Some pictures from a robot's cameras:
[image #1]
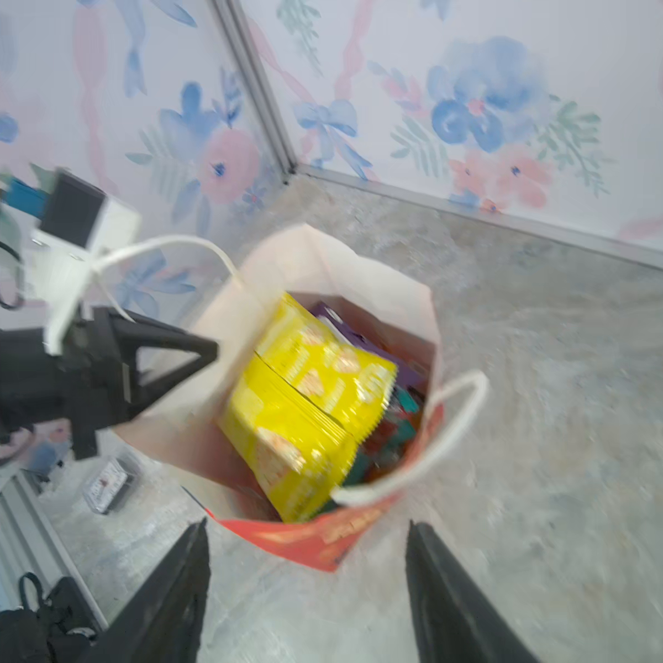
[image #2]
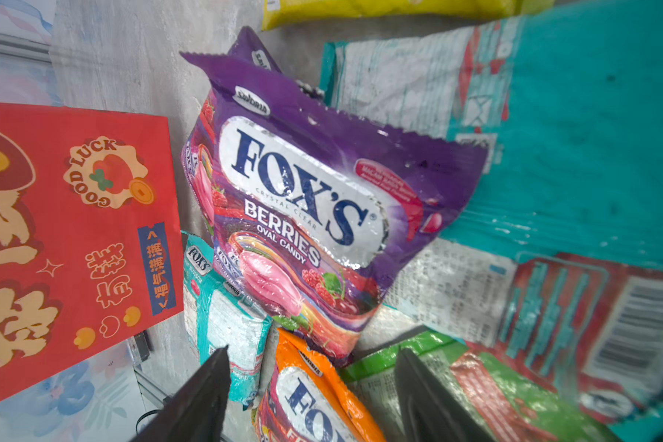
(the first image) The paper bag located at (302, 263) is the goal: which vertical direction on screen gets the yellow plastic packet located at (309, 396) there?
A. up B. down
A
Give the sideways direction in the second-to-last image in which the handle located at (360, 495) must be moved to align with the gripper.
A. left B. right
A
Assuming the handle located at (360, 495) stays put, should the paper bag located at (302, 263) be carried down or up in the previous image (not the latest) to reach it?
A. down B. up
A
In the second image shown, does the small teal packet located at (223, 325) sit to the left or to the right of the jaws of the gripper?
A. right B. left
B
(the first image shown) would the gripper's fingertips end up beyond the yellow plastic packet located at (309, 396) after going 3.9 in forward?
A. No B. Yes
A
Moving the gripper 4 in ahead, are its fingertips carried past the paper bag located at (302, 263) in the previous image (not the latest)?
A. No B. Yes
A
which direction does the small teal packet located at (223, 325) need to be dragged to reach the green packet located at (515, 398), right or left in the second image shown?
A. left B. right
B
